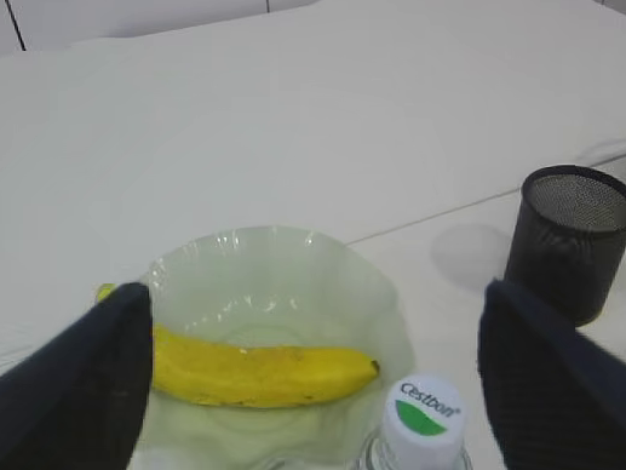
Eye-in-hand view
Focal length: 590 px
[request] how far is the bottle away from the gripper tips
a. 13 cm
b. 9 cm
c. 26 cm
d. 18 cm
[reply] a. 13 cm
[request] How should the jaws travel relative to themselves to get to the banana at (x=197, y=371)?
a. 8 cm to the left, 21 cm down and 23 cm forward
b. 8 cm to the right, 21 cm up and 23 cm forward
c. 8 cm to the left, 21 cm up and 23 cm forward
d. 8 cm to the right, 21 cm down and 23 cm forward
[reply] a. 8 cm to the left, 21 cm down and 23 cm forward
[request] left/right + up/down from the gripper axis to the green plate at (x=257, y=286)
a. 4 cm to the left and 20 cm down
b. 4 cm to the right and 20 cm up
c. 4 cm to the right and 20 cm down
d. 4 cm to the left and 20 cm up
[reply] a. 4 cm to the left and 20 cm down
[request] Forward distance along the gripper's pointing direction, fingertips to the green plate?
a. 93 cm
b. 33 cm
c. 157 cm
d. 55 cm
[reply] b. 33 cm
